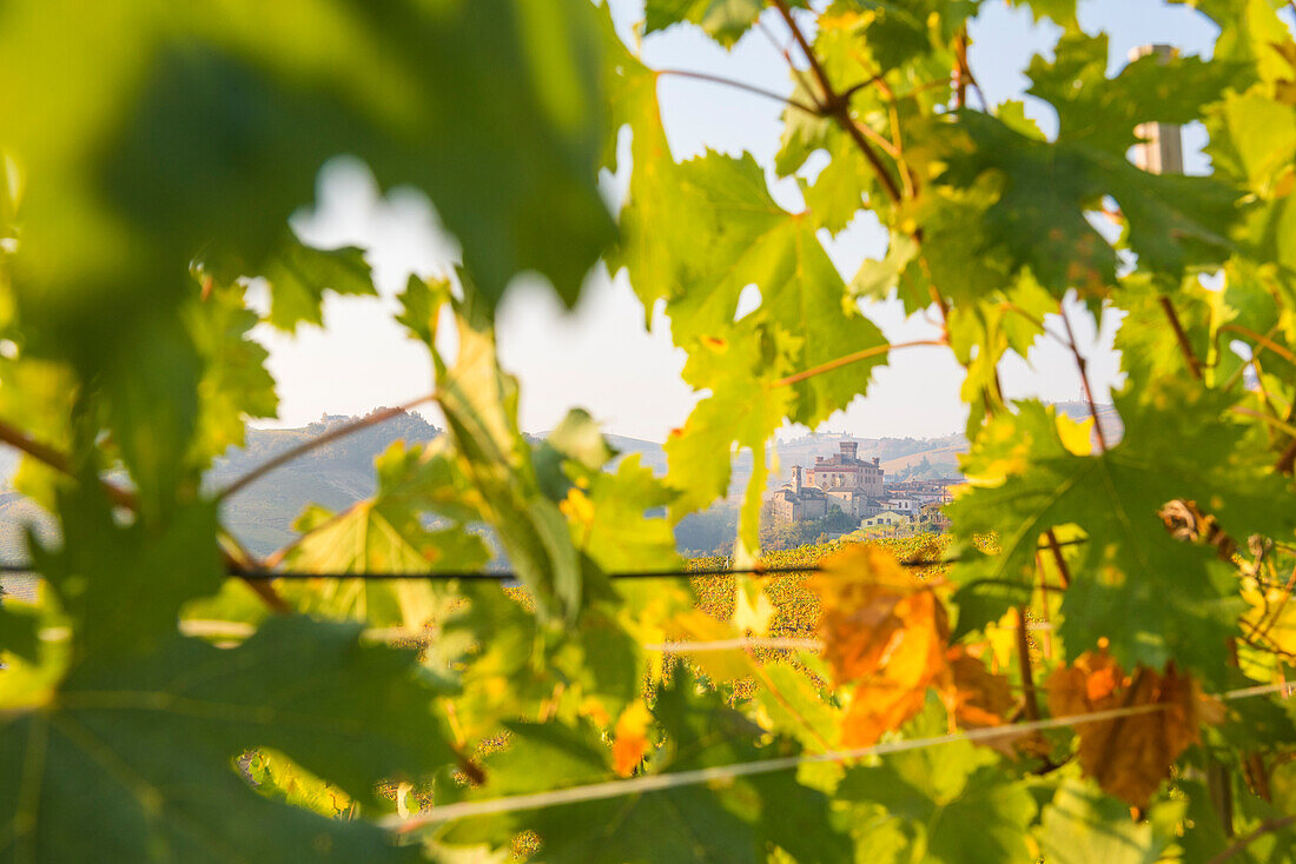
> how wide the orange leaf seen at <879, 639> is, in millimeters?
59 mm
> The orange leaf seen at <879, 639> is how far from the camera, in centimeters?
45.2 cm
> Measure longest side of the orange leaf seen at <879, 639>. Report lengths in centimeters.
8.6 cm
